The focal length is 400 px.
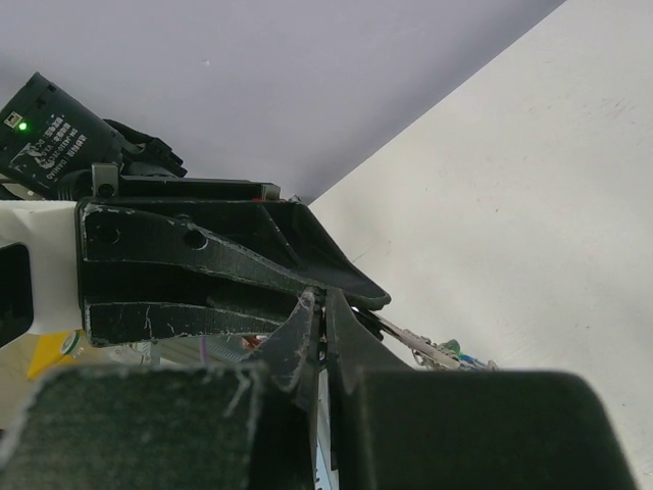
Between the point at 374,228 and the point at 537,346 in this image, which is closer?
the point at 537,346

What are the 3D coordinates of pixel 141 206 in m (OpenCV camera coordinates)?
(-0.077, -0.017, 0.163)

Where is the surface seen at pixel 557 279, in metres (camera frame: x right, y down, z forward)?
(0.259, 0.035, 0.445)

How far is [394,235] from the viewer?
2.065ft

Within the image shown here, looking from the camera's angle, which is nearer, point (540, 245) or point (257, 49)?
point (540, 245)

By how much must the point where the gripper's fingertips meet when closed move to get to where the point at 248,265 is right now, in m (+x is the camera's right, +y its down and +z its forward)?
(-0.031, -0.010, 0.011)

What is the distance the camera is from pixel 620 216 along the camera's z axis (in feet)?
1.442

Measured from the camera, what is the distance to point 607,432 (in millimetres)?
32

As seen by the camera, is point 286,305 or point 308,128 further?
point 308,128

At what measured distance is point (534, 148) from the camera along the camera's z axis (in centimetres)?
55.8

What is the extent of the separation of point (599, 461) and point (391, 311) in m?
0.534

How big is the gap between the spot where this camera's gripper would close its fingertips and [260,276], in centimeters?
2.8

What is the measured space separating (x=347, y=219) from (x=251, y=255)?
56.4 cm

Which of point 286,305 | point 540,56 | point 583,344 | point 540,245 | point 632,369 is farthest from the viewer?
point 540,56

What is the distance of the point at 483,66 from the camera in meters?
0.774

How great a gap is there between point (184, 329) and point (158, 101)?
2.023 feet

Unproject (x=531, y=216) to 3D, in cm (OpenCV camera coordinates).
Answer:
(26.0, -3.9, 50.5)

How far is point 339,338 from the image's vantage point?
0.094 metres

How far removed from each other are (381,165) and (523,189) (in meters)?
0.278

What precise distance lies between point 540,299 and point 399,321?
6.93 inches

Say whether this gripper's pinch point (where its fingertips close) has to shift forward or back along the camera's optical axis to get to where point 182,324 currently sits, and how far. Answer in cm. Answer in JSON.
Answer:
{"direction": "forward", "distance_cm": 2.2}

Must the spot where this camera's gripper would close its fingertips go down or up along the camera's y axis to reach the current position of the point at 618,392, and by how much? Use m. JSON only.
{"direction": "down", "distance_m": 0.115}

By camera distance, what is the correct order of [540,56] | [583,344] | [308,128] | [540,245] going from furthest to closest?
1. [308,128]
2. [540,56]
3. [540,245]
4. [583,344]

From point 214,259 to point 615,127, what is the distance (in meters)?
0.558

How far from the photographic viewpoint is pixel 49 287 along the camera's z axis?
0.172 meters

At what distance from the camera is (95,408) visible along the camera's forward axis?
0.105 ft

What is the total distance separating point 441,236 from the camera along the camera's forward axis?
573mm
